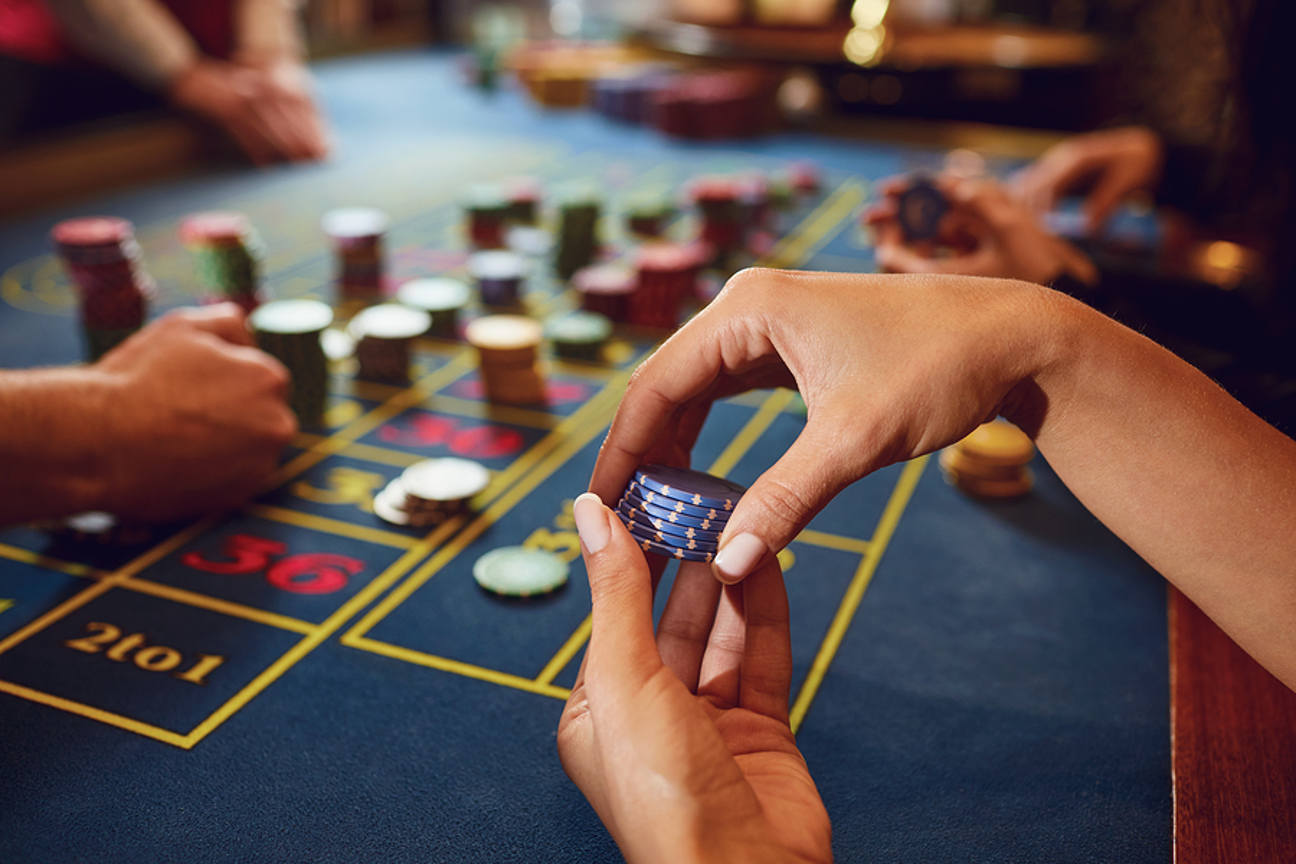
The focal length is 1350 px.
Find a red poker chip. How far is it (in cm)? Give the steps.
Location: (92, 232)
Edge pixels: (49, 234), (134, 229)
Span in the image = sqrt((134 - 49)**2 + (234 - 229)**2) = 85 px
True span ~ 4.6 cm
Depth = focal length * true span / span in the image = 1350 * 4.6 / 85 = 73.1 cm
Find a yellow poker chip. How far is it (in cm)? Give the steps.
Location: (998, 444)
Edge pixels: (955, 445), (1034, 447)
Span in the image = sqrt((1034 - 955)**2 + (447 - 445)**2) = 79 px
True span ~ 3.6 cm
Depth = focal length * true span / span in the image = 1350 * 3.6 / 79 = 61.5 cm
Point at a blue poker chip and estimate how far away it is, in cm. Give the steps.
Location: (690, 486)
Edge pixels: (635, 474), (740, 497)
Span in the image = sqrt((740 - 635)**2 + (497 - 474)**2) = 107 px
True span ~ 3.5 cm
Depth = focal length * true span / span in the image = 1350 * 3.5 / 107 = 44.2 cm
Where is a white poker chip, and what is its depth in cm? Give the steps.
Location: (445, 480)
Edge pixels: (401, 481), (490, 477)
Span in the image = sqrt((490 - 401)**2 + (481 - 477)**2) = 89 px
True span ~ 3.9 cm
Depth = focal length * true span / span in the image = 1350 * 3.9 / 89 = 59.2 cm
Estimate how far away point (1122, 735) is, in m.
0.470
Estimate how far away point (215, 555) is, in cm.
55.2
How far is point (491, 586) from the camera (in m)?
0.525
